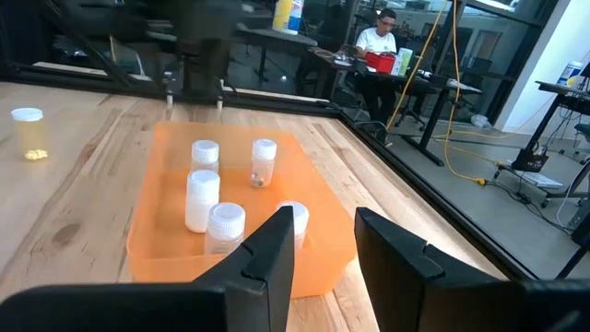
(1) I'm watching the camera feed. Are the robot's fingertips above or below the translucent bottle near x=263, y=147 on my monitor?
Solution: below
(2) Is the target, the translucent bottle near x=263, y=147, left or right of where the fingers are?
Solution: left
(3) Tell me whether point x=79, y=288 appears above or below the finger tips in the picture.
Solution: below
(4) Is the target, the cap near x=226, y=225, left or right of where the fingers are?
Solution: left
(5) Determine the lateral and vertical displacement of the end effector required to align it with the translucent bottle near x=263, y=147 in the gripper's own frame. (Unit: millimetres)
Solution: 60 left, 61 down
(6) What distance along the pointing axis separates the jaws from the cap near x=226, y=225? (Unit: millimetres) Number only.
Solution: 120
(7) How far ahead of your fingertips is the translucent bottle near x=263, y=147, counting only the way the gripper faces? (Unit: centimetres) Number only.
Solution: 28.9
